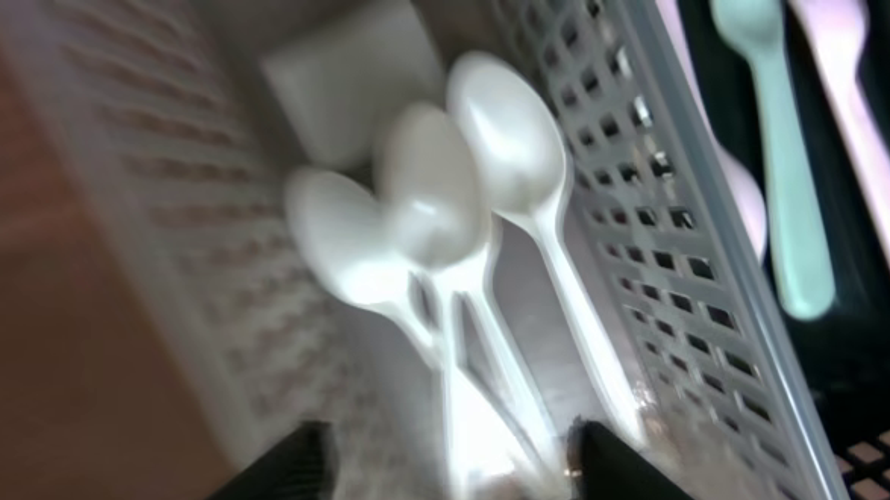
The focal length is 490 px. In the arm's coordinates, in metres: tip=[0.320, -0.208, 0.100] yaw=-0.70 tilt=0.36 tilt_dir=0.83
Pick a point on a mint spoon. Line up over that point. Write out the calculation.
Mint spoon: pixel (778, 152)
Spot straight below the gripper: (440, 331)
Offset right in the picture: about 0.127 m
Offset up in the picture: about 0.071 m
Picture right, in the arm's axes = (cos(yaw), sin(yaw)) = (cos(-0.70), sin(-0.70)) = (0.765, -0.644)
Picture up, in the arm's axes = (-sin(yaw), cos(yaw)) = (0.644, 0.765)
Move = offset right * picture right + offset up * picture up = 0.127 * (0.765, -0.644) + 0.071 * (0.644, 0.765) = (0.143, -0.027) m
Target = tip + move = (0.320, -0.208) + (0.143, -0.027) = (0.463, -0.235) m
Distance to move = sqrt(0.143^2 + (-0.027)^2) = 0.146 m
Lined up before moving (within 0.02 m)? 0.146 >= 0.02, so no
